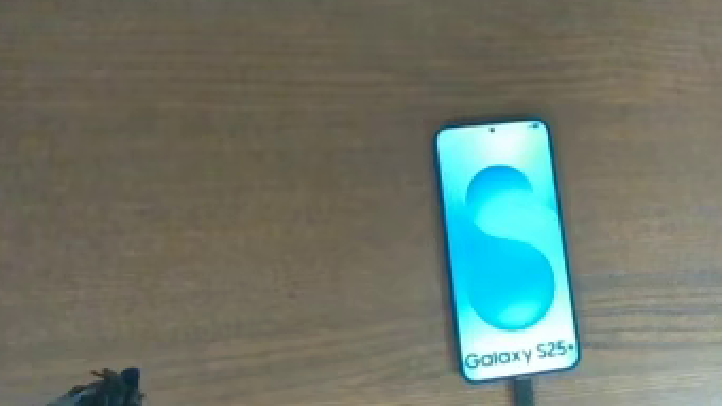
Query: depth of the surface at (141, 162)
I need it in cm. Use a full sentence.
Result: The z-distance from the camera to the surface at (141, 162) is 43.6 cm.
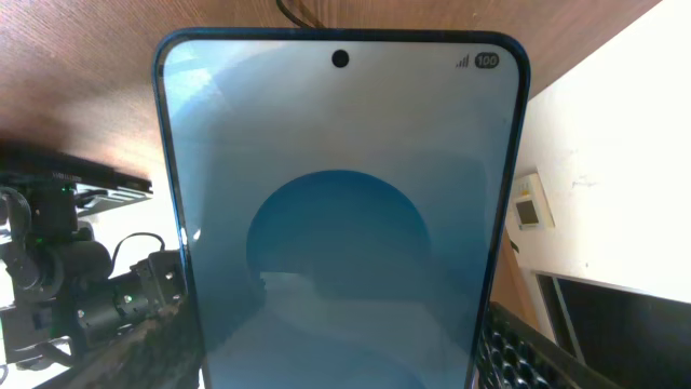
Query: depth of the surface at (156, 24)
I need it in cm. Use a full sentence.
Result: The z-distance from the camera to the surface at (156, 24) is 24.5 cm.
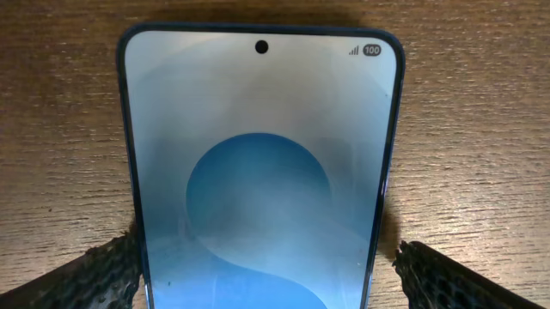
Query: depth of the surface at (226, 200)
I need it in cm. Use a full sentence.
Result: The z-distance from the camera to the surface at (226, 200) is 8.4 cm.
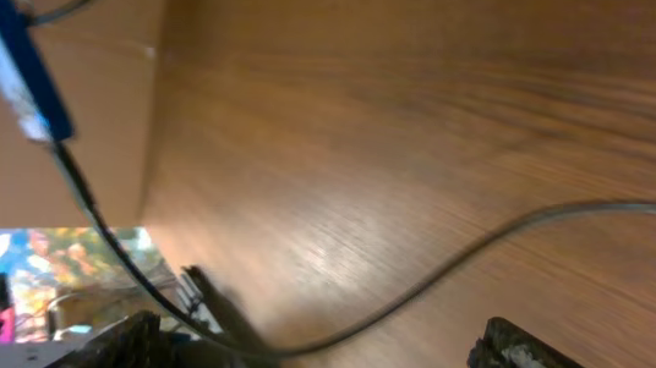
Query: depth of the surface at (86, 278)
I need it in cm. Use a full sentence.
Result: The z-distance from the camera to the surface at (86, 278) is 227.0 cm.
